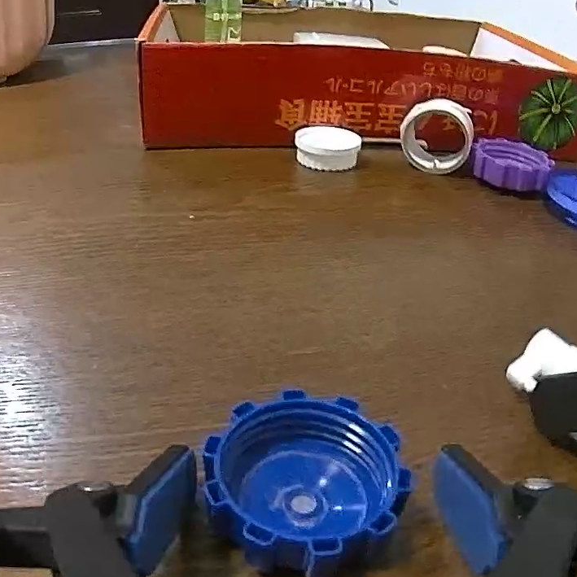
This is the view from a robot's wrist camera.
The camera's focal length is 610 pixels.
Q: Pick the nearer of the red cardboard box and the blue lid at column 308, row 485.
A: blue lid
